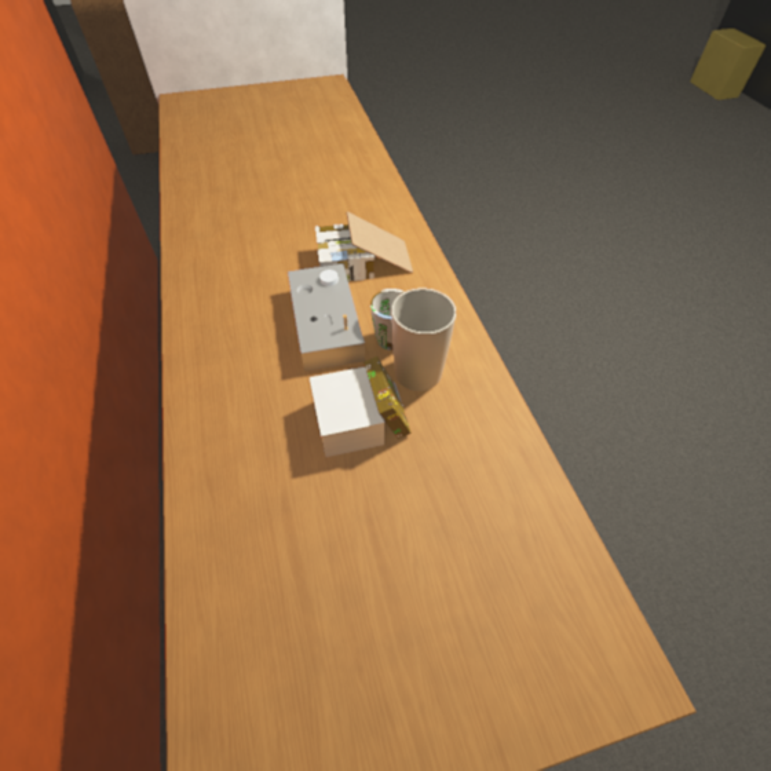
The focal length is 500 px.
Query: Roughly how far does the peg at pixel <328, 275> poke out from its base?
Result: 11 mm
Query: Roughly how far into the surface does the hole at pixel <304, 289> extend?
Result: 9 mm
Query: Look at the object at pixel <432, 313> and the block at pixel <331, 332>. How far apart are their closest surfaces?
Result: 52 mm
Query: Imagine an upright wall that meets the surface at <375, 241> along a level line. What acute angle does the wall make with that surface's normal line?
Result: 35°
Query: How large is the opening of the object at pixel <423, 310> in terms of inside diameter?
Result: 93 mm
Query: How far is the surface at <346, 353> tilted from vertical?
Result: 1°
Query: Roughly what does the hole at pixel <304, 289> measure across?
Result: 30 mm
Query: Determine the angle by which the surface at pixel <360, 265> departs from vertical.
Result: 2°
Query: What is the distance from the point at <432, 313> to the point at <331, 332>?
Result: 180 mm
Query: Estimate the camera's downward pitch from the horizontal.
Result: 53°
